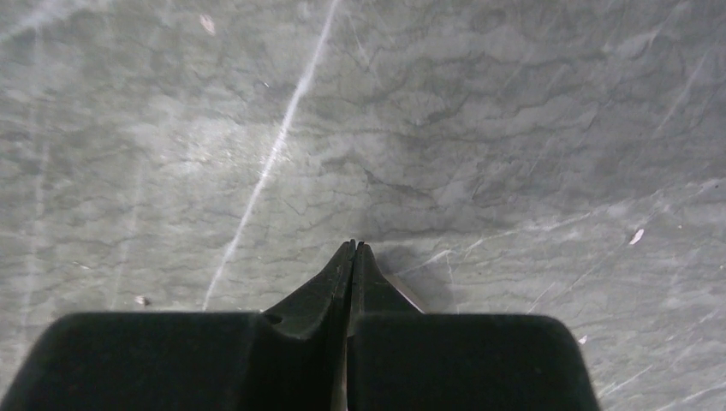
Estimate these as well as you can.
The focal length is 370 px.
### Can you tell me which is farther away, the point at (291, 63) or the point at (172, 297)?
the point at (172, 297)

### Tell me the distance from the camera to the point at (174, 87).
12.5 cm

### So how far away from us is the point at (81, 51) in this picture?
11.9 cm

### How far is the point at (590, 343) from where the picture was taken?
19.8 cm

